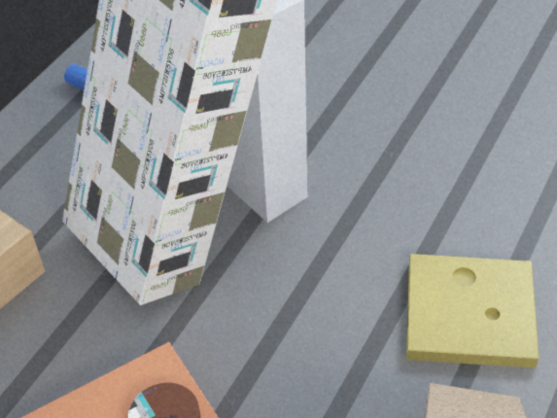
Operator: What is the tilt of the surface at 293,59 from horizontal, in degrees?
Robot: 90
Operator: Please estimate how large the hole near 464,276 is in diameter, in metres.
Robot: 0.014
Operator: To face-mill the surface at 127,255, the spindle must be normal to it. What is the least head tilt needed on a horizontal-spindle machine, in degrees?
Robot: 21
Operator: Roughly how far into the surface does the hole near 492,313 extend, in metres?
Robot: 0.004
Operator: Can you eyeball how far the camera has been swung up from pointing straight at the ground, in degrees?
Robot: 41
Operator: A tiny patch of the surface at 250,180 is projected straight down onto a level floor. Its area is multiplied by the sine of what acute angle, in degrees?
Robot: 0
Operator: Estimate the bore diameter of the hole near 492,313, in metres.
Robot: 0.009
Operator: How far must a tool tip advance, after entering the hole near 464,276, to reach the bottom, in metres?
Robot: 0.003
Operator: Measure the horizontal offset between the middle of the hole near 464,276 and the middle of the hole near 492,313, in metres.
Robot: 0.030
